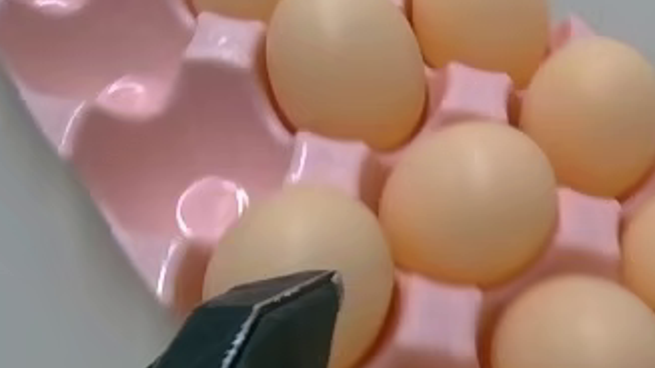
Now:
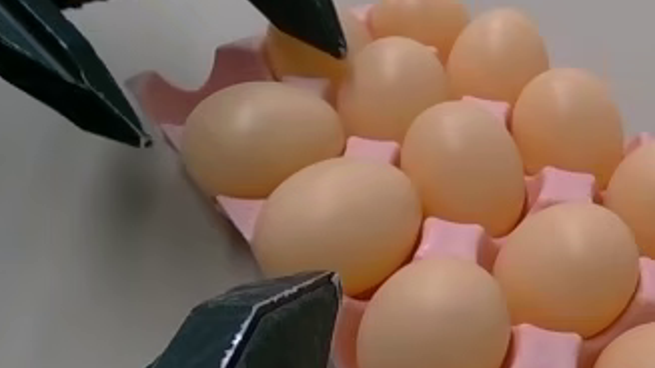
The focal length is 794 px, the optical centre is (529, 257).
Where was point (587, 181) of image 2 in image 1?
[502, 83]
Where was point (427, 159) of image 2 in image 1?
[299, 50]
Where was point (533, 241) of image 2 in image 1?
[429, 172]
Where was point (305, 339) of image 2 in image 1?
on the gripper
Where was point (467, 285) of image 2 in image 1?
[343, 234]
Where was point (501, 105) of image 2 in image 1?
out of view
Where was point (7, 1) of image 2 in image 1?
out of view
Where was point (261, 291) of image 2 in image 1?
on the gripper
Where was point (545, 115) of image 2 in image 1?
out of view
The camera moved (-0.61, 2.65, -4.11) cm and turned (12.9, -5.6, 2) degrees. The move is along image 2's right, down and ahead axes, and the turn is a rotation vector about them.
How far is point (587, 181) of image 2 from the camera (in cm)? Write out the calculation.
Same point in image 1: (502, 83)
Lens distortion: small
Corrected for the turn = (502, 83) rotated by (-12.9, 5.6, -2) degrees = (577, 264)
Parallax in y = 264 − 181 = 83 px
Pixels from centre = 264 − 257 = 7 px
Depth = (focal length × move down − pixels from centre × move ahead) ÷ parallax = (794 × 2.65 − 7 × (-4.11)) ÷ 83 = (2104.1 − (-28.77)) ÷ 83 = 2132.87 ÷ 83 = 25.7 cm
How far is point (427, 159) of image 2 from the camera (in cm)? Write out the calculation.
Same point in image 1: (299, 50)
Lens distortion: small
Corrected for the turn = (299, 50) rotated by (-12.9, 5.6, -2) degrees = (383, 242)
Parallax in y = 242 − 159 = 83 px
Pixels from centre = 242 − 257 = -15 px
Depth = (focal length × move down − pixels from centre × move ahead) ÷ parallax = (794 × 2.65 − (-15) × (-4.11)) ÷ 83 = (2104.1 − 61.65) ÷ 83 = 2042.45 ÷ 83 = 24.6 cm
